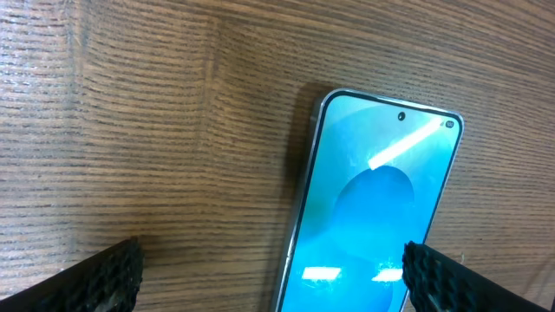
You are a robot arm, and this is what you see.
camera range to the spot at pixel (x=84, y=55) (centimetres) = 8.0
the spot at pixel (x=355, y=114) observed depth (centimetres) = 10.4
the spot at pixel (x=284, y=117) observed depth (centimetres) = 10.3
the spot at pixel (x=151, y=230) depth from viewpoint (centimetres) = 9.8
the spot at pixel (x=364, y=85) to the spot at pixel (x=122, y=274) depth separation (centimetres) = 2.8
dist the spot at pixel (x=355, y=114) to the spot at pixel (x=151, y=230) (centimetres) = 8.4
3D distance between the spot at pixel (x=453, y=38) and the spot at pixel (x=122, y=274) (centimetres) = 15.6
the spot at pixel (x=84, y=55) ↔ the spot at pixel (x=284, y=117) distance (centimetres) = 6.4
